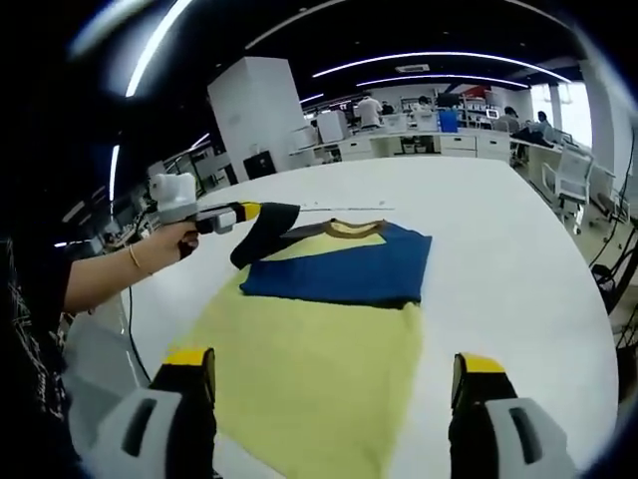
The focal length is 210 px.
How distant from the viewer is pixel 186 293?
0.398 meters

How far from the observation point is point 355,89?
4.746 meters

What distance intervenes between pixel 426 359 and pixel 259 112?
124.04 inches

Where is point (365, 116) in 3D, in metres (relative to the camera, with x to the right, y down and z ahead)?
(0.728, -2.859, 3.594)

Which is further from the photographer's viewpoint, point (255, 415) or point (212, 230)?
point (212, 230)

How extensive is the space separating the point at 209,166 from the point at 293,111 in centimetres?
353.4

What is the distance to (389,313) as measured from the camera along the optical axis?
0.245 metres

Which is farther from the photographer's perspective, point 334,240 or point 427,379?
point 334,240

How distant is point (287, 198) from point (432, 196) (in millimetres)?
507

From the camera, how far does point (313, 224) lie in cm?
51.1

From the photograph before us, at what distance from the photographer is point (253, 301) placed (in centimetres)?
32.5

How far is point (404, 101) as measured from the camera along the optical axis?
15.244 ft

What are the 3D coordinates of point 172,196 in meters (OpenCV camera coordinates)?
(-0.219, -0.083, 0.224)

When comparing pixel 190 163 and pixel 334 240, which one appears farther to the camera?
pixel 190 163

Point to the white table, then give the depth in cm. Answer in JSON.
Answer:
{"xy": [508, 269], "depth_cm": 23.4}

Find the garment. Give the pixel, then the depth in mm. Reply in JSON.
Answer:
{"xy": [319, 349], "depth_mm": 229}

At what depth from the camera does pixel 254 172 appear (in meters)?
2.678

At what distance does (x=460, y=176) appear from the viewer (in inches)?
22.68

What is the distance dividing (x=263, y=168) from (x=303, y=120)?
47.82 inches
